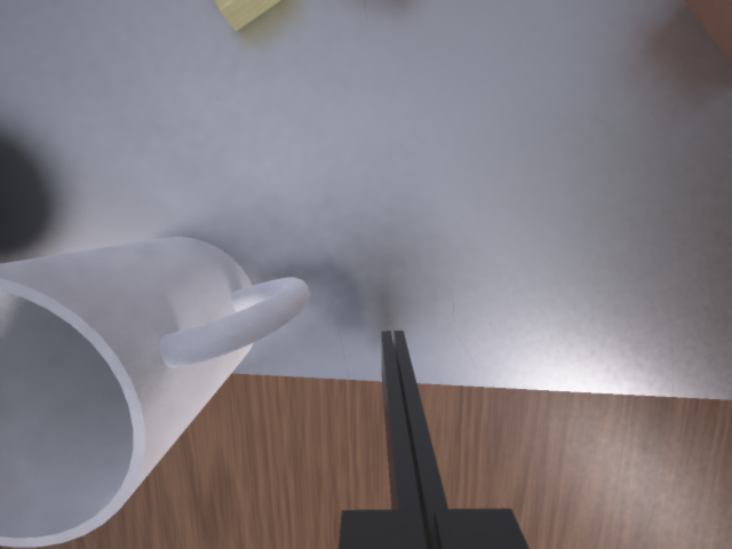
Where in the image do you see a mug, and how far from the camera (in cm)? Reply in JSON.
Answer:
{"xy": [78, 390], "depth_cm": 14.2}

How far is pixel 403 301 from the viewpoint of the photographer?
0.564ft

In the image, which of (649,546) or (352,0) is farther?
(649,546)

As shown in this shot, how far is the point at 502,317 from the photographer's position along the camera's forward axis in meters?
0.173

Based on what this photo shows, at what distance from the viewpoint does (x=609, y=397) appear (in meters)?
0.181

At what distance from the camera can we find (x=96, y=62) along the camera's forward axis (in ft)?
0.499

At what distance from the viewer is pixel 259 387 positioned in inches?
7.17

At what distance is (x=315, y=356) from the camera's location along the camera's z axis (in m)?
0.178

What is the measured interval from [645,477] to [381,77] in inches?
9.80

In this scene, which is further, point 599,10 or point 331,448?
point 331,448

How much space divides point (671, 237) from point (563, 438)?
11.5 centimetres

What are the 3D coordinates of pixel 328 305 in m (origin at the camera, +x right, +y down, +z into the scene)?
(-0.018, 0.016, 0.173)

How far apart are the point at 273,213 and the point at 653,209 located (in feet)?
0.583

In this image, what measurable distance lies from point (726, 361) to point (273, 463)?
242 mm

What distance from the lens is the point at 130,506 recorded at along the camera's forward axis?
19.7 cm

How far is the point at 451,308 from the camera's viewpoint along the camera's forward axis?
0.566 ft

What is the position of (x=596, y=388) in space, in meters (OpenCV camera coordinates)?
(0.119, 0.059, 0.180)

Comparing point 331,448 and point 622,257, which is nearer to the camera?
point 622,257
